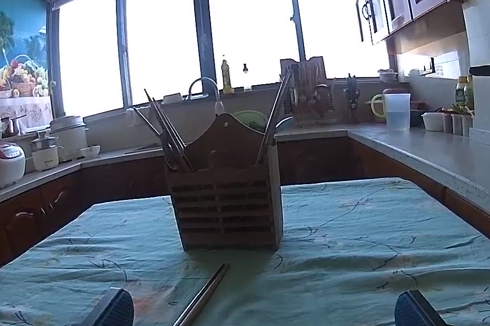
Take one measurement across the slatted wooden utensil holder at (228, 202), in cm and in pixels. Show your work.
Actual size ≈ 18.6 cm
Opposite edges: (218, 115), (227, 247)
Size in pixels = √((227 - 218)² + (247 - 115)²) = 132 px
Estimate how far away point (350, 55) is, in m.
2.08
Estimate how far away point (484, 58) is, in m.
0.70
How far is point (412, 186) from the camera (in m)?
0.59
